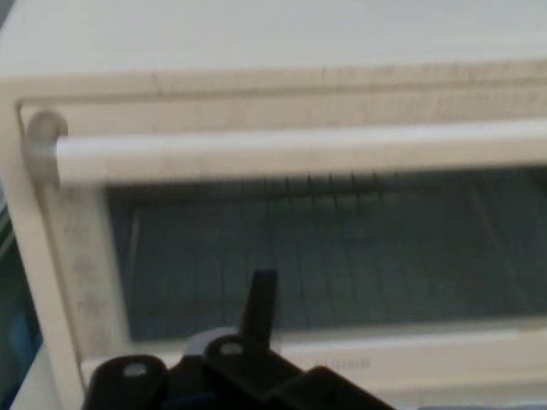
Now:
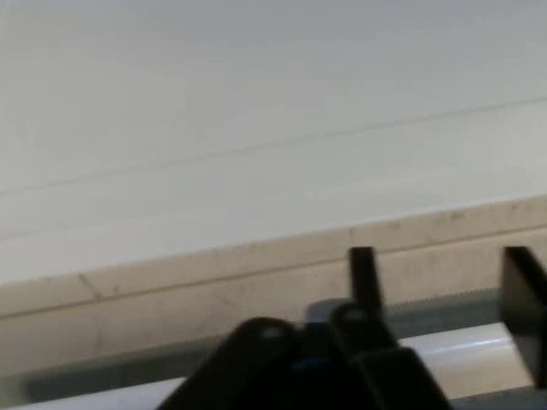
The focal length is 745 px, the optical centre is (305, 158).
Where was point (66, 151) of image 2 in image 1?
[136, 15]
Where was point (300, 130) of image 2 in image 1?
[297, 18]
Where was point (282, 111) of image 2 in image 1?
[285, 8]
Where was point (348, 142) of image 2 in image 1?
[328, 27]
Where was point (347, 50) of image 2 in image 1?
out of view
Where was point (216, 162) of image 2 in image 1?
[238, 29]
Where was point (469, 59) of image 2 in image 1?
out of view
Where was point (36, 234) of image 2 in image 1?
[118, 51]
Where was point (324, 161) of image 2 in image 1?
[310, 34]
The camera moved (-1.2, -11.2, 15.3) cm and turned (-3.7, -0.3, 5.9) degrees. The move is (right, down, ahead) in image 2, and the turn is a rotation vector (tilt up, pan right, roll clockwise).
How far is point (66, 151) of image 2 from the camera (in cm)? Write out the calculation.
In image 1: (136, 15)
Lens distortion: small
With the camera's turn undone = (136, 15) rotated by (3.7, 0.3, -5.9) degrees = (121, -17)
Shift in y = -17 - 151 = -168 px
Pixels from centre = -17 - 158 = -175 px
Depth = (focal length × move down - pixels from centre × move ahead) / shift = (745 × (-11.2) - (-175) × 15.3) / (-168) = (-8344 - (-2677.5)) / (-168) = -5666.5 / (-168) = 33.7 cm
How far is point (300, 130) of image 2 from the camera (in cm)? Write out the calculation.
In image 1: (297, 18)
Lens distortion: small
With the camera's turn undone = (297, 18) rotated by (3.7, 0.3, -5.9) degrees = (284, -31)
Shift in y = -31 - 130 = -161 px
Pixels from centre = -31 - 158 = -189 px
Depth = (focal length × move down - pixels from centre × move ahead) / shift = (745 × (-11.2) - (-189) × 15.3) / (-161) = (-8344 - (-2891.7)) / (-161) = -5452.3 / (-161) = 33.9 cm
